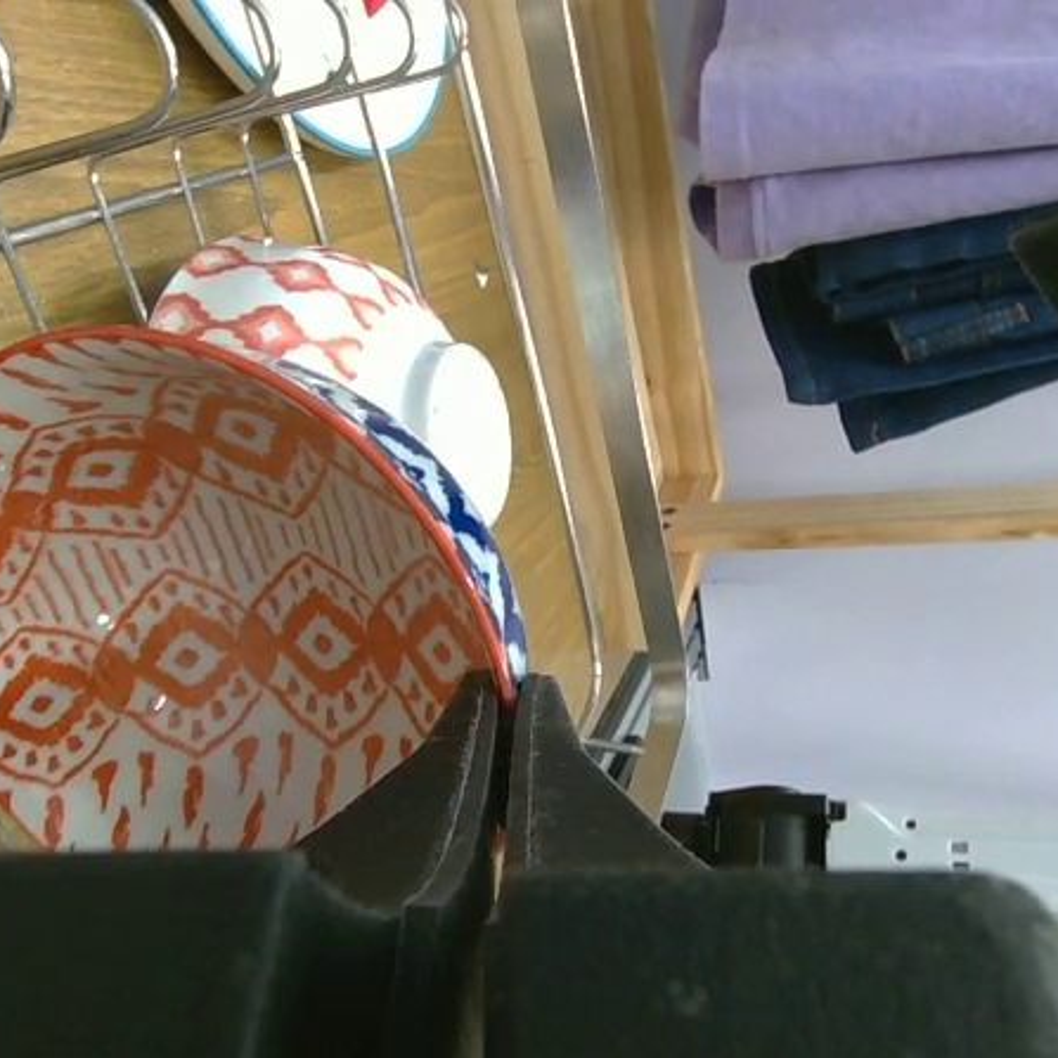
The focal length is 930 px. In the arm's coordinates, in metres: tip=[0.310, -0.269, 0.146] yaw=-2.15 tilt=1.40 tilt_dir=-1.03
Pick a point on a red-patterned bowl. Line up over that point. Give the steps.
Red-patterned bowl: at (202, 592)
Going straight down, the gripper lands at: (113, 710)
Error right in the picture ≈ 0.001 m
Error up in the picture ≈ 0.022 m
Picture right, in the arm's axes = (cos(yaw), sin(yaw)) = (cos(-2.15), sin(-2.15)) = (-0.547, -0.837)
Picture up, in the arm's axes = (-sin(yaw), cos(yaw)) = (0.837, -0.547)
Move = error right · picture right + error up · picture up = 0.001 · (-0.547, -0.837) + 0.022 · (0.837, -0.547) = (0.018, -0.013) m
New position = tip + move = (0.310, -0.269) + (0.018, -0.013) = (0.328, -0.282) m
Distance to move = √(0.018² + (-0.013)²) = 0.022 m
Lined up already (within 0.02 m)? 0.022 ≥ 0.02, so no
